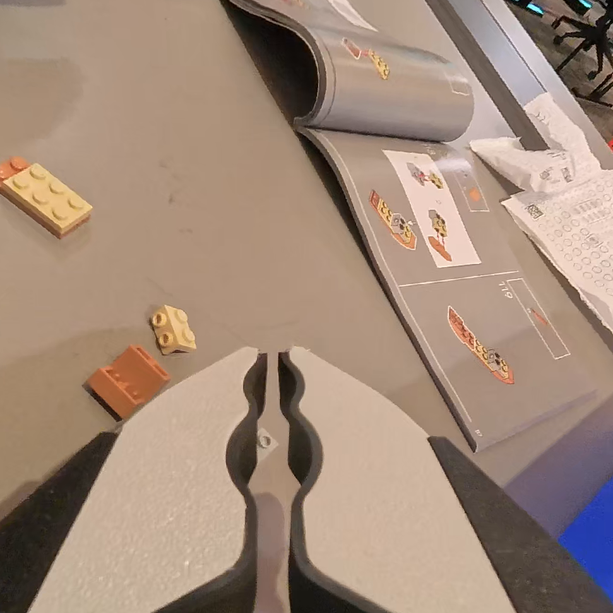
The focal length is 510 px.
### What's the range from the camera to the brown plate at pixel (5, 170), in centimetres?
Roughly 17.8 centimetres.

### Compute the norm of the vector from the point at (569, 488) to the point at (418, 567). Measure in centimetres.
Roughly 21.6 centimetres.

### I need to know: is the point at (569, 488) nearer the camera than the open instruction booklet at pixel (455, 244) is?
Yes.

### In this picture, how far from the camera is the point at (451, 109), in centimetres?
Roughly 34.1 centimetres.

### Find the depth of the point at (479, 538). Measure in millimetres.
Roughly 73 millimetres.

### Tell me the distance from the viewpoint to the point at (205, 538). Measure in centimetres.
Roughly 6.9 centimetres.

